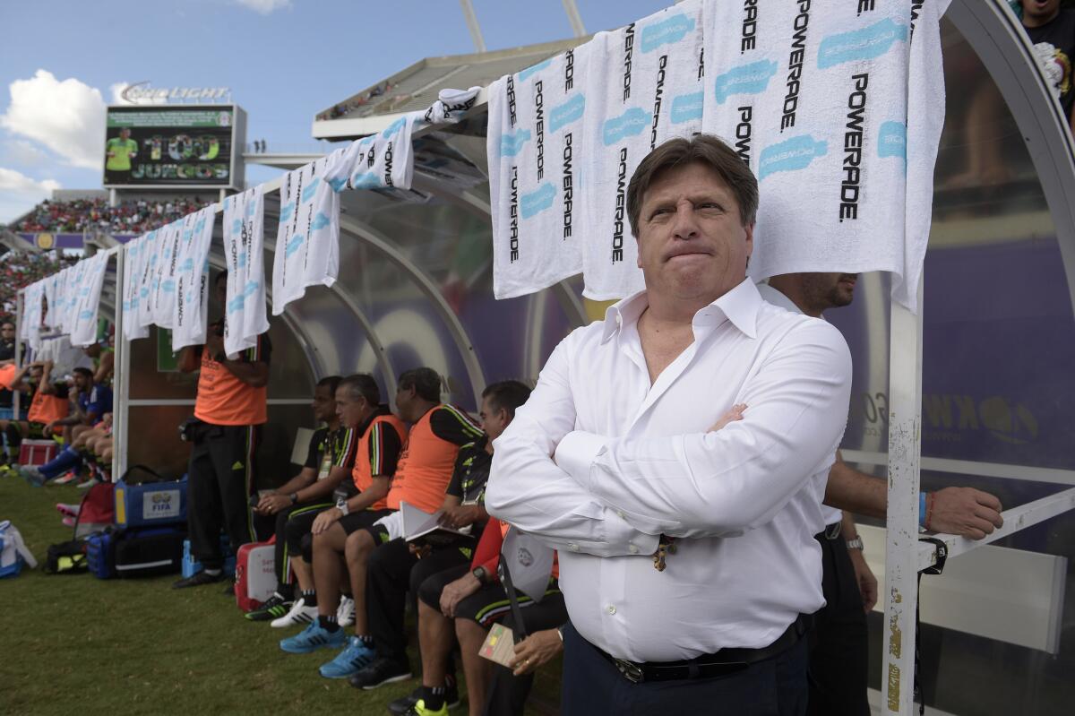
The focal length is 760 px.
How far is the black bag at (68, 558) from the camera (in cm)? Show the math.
Edges: (46, 556), (86, 556)
Physical size ≈ 33.3 cm
Size in the image = 86 − 46 = 40 px
Distance = focal length × physical size ÷ size in the image = 760 × 33.3 ÷ 40 = 632.7 cm
